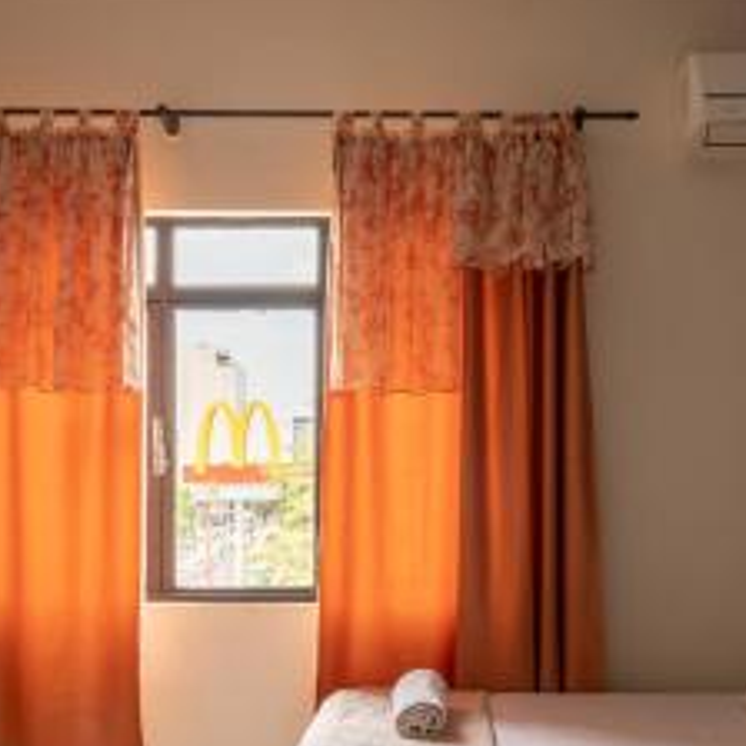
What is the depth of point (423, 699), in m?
2.422
